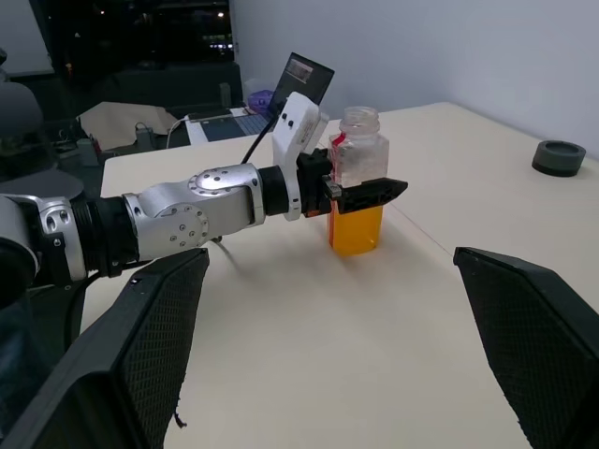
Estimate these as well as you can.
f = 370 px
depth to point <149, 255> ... 12in
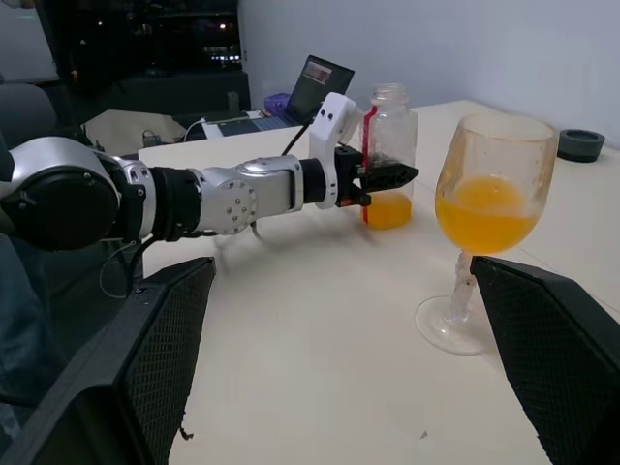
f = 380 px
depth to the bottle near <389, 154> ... 16in
